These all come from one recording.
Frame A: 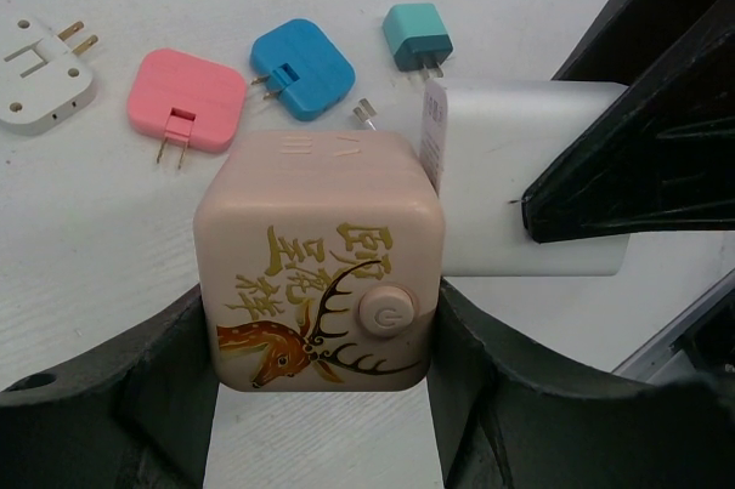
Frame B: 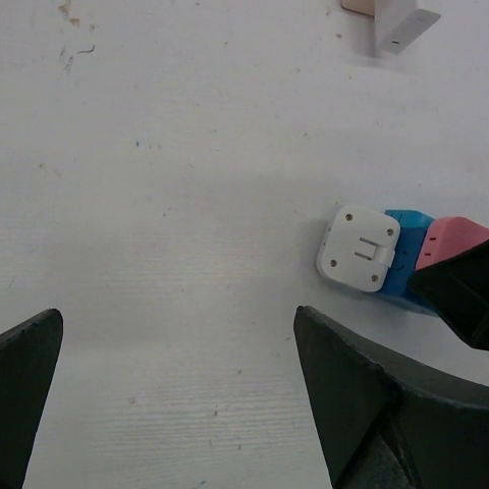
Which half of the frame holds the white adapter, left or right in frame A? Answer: left
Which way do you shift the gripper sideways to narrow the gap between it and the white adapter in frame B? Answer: right
